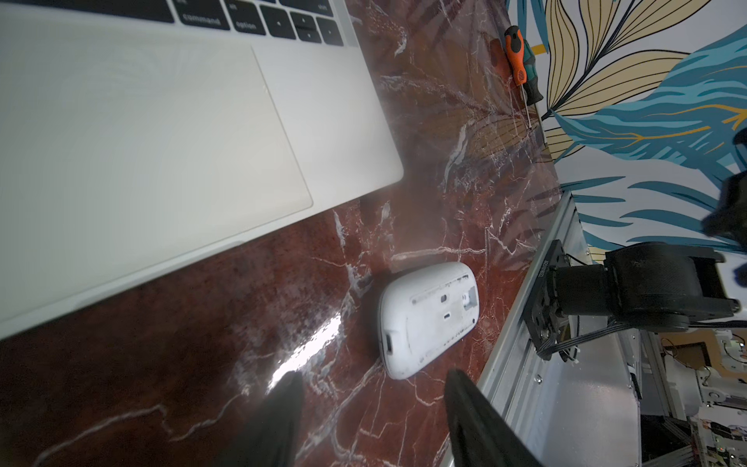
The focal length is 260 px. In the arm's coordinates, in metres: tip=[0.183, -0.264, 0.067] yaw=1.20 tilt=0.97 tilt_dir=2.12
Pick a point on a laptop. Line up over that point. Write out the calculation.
Laptop: pixel (193, 123)
Spot straight below the gripper: (301, 357)
Offset right in the image ≈ -0.062 m
Offset up in the image ≈ 0.096 m
Image right, in the arm's axes = (cos(yaw), sin(yaw)) = (cos(1.20), sin(1.20)) = (0.362, 0.932)
Image up, in the arm's axes = (-sin(yaw), cos(yaw)) = (-0.932, 0.362)
Move = offset right × image right + offset up × image up = -0.062 × (0.362, 0.932) + 0.096 × (-0.932, 0.362) = (-0.112, -0.023) m
Target = tip + move = (0.183, -0.264) + (-0.112, -0.023) = (0.071, -0.287) m
Distance to move = √((-0.112)² + (-0.023)²) = 0.114 m
Lined up to begin with (within 0.02 m)? 0.114 ≥ 0.02, so no
